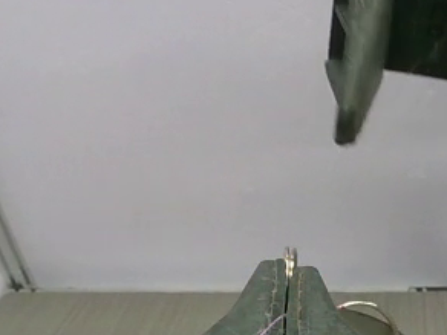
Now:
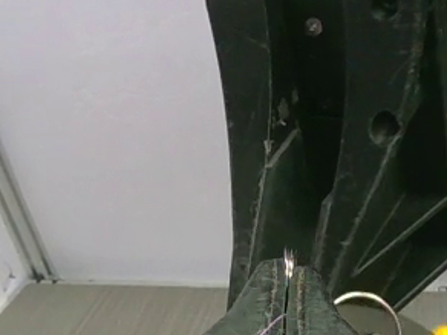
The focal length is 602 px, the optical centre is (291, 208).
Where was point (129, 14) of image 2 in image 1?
[104, 26]
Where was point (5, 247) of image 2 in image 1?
out of view
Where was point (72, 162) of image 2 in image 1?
[50, 172]
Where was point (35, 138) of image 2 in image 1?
[13, 148]
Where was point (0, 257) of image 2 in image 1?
out of view
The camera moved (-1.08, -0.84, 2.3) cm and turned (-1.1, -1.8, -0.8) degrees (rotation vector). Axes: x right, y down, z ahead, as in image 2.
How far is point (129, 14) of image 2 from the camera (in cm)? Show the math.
Match in image 1: (104, 26)
Lens distortion: small
Corrected for the turn = (104, 26) rotated by (1.1, 1.8, 0.8) degrees = (126, 13)
Shift in x = 126 - 129 = -3 px, too small to triangulate
Depth ≈ 72.2 cm
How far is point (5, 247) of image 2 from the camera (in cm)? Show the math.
Match in image 1: out of view, so can't triangulate
Depth ≈ 91.6 cm
